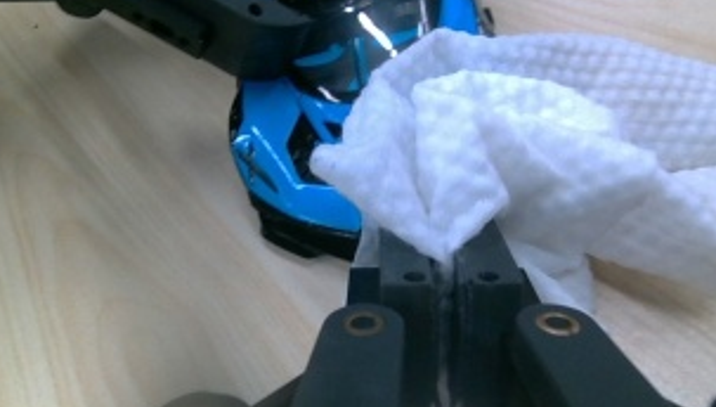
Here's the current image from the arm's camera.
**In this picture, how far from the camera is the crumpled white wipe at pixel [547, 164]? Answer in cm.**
7.9cm

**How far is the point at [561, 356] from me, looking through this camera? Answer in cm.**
5.9cm

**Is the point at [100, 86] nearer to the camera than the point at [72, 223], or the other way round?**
the point at [72, 223]

